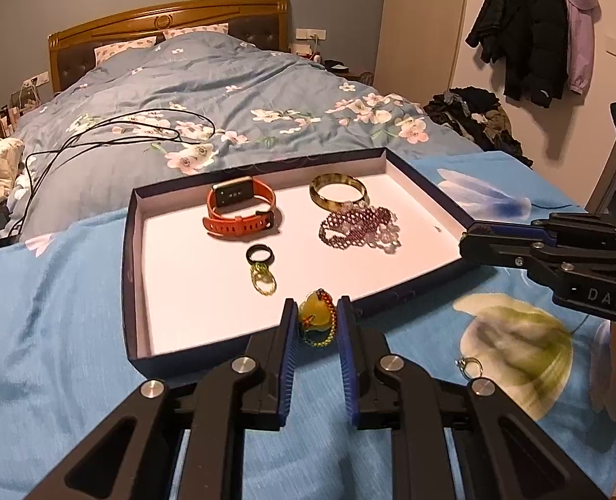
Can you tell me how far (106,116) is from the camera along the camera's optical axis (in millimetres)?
607

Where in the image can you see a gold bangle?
[339, 190]

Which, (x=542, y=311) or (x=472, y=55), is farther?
(x=472, y=55)

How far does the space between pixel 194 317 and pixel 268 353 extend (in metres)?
0.130

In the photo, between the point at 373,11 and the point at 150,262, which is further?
the point at 373,11

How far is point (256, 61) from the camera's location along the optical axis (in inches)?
48.36

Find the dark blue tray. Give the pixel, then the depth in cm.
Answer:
[130,293], 17.9 cm

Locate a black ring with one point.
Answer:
(261, 255)

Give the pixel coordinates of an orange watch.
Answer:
(239, 212)

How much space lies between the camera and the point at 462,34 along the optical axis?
138.1cm

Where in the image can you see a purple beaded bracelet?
(360, 229)

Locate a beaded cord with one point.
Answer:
[315,315]

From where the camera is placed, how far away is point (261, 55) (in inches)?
55.35

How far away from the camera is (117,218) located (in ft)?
0.895

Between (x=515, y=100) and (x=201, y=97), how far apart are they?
1.615m

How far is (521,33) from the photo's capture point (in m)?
0.873

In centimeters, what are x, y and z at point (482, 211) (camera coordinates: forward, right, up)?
(31.3, 20.6, 4.3)

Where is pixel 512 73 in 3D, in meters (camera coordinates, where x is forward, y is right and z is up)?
(1.094, 1.069, 0.904)

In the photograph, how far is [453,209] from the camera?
0.280 meters

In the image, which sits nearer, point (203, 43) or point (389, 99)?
point (389, 99)

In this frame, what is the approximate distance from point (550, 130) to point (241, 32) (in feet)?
6.712

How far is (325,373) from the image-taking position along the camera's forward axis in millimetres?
180

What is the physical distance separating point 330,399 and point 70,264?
0.830 feet
